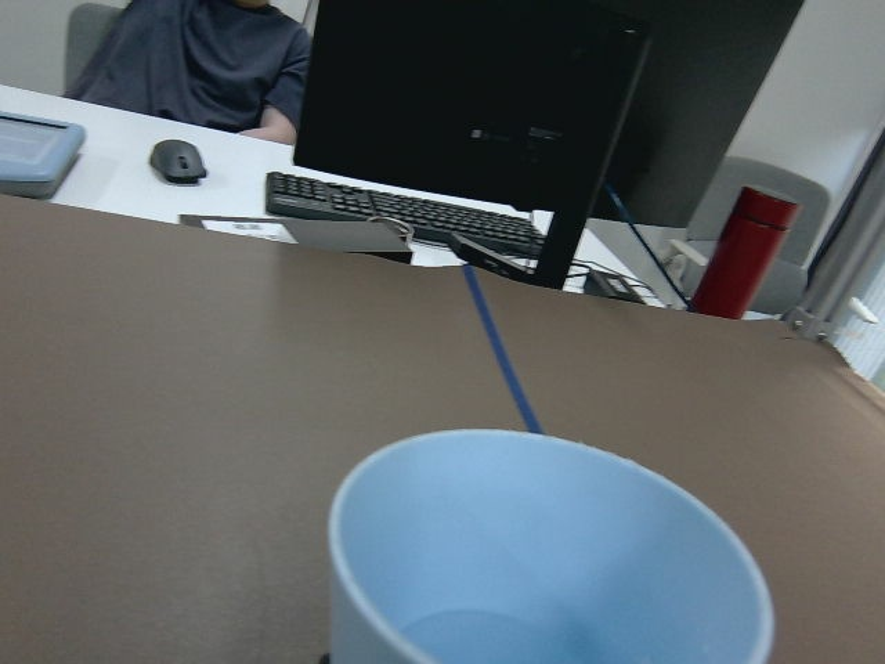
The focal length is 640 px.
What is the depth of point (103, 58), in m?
1.248
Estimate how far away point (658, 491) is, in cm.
17.3
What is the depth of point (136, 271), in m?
0.441
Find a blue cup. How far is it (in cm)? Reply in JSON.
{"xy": [487, 547], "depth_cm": 18.5}
